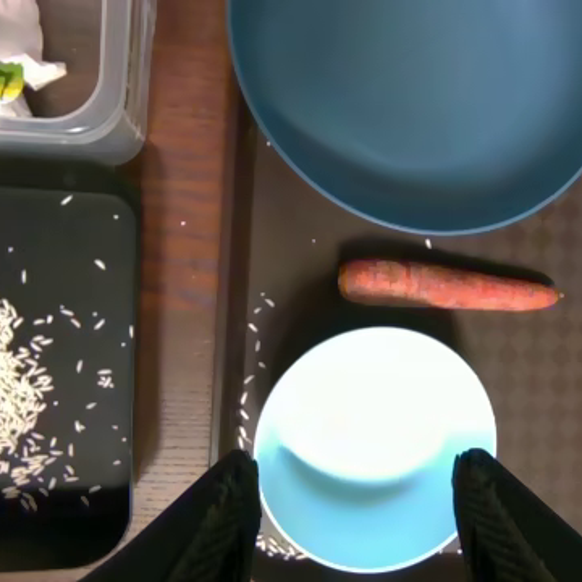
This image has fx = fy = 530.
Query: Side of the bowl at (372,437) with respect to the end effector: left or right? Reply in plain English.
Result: For alignment with the bowl at (372,437), the direction of travel is right.
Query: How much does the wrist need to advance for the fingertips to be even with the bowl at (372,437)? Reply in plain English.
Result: Along the gripper's pointing direction, the bowl at (372,437) lies ahead of the fingertips by 0.159 meters.
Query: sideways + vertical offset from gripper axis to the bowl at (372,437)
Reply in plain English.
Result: Aligning the claw with the bowl at (372,437) in the gripper's frame takes 0.012 meters to the right and 0.132 meters down.
